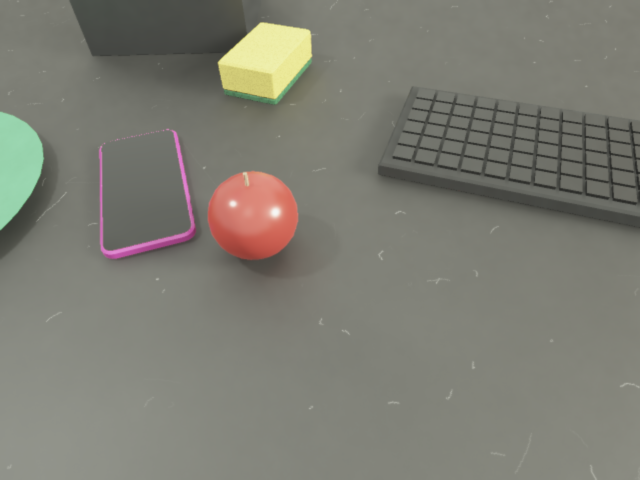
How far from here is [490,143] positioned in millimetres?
409

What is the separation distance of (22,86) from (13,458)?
43.0cm

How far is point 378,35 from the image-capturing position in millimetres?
582

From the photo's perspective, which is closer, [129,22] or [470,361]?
[470,361]

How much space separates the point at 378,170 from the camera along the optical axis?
40.3 cm

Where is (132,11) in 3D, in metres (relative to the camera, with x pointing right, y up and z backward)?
(-0.211, 0.257, -0.530)

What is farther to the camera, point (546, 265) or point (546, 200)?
point (546, 200)

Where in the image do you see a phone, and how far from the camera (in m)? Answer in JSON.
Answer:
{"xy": [143, 194], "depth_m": 0.390}

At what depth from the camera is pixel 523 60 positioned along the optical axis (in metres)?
0.530

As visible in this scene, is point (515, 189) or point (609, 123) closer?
point (515, 189)

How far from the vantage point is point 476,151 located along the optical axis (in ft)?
1.307

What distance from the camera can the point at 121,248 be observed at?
0.351m

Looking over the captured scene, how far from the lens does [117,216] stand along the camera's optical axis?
374 mm

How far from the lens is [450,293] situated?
32.4cm

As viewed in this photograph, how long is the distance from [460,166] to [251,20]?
345mm

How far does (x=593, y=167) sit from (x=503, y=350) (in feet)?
0.612

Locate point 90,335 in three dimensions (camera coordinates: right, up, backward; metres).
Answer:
(-0.152, -0.063, -0.312)

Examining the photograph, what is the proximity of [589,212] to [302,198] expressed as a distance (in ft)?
0.734
